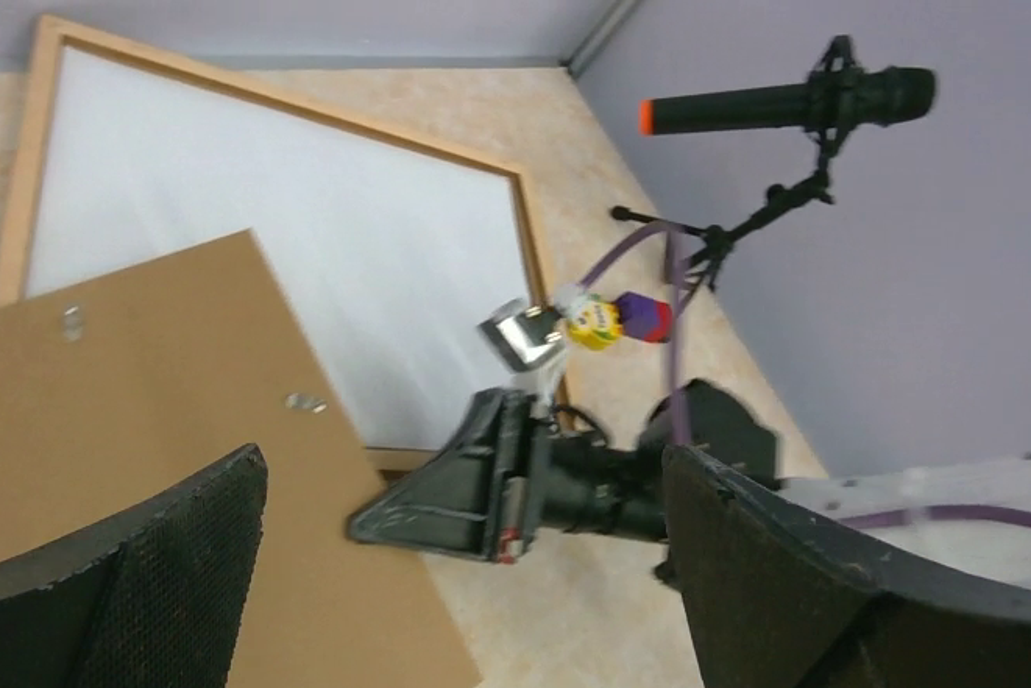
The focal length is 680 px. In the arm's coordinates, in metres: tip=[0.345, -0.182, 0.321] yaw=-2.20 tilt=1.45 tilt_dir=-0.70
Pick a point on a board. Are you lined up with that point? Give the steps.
Board: pixel (27, 437)
Going straight down, the gripper lands at: (208, 665)
Gap right in the picture ≈ -0.115 m
Gap up in the picture ≈ 0.087 m
Picture right, in the arm's axes = (cos(yaw), sin(yaw)) = (cos(-2.20), sin(-2.20)) = (-0.589, -0.808)
Picture up, in the arm's axes = (-sin(yaw), cos(yaw)) = (0.808, -0.589)
Move = gap right × picture right + gap up × picture up = -0.115 × (-0.589, -0.808) + 0.087 × (0.808, -0.589) = (0.138, 0.042) m
Goal = tip + move = (0.345, -0.182) + (0.138, 0.042) = (0.483, -0.140) m
Distance to move = √(0.138² + 0.042²) = 0.144 m
Lined up (within 0.02 m)? 0.144 ≥ 0.02, so no
